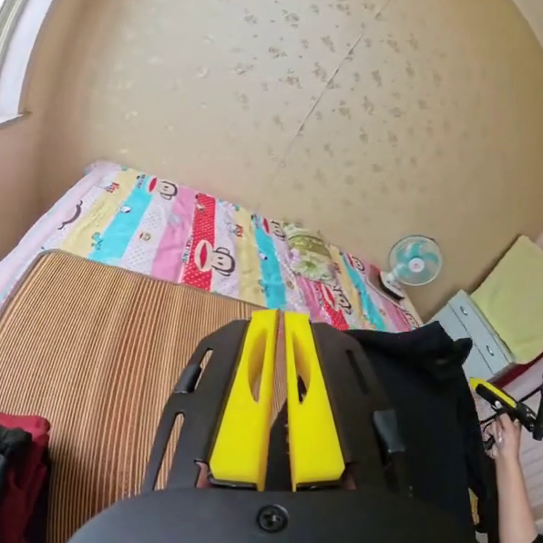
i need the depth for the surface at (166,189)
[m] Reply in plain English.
The depth at the surface at (166,189) is 1.32 meters.

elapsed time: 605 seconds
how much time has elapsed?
605 seconds

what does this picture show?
a wrist-camera view of a yellow and black gripper over a bed with a striped mat, some clothes and a colorful monkey-print fabric by the wall.

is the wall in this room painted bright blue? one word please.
no

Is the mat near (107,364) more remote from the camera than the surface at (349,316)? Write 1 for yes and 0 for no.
0

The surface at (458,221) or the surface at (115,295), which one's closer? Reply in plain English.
Between the surface at (115,295) and the surface at (458,221), the one more in the foreground is the surface at (115,295).

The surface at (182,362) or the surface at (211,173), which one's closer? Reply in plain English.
For the surface at (211,173) versus the surface at (182,362), closer to the camera is the surface at (182,362).

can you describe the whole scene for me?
a gripper with yellow fingers points at a bed covered with a brown striped mat, with a black garment on the right and dark red and black folded cloth on the left. a colorful monkey-print fabric runs along the wall, and there's a small teal and white fan near a white drawer unit. a person's hand holding another yellow and black gripper shows at the right edge.

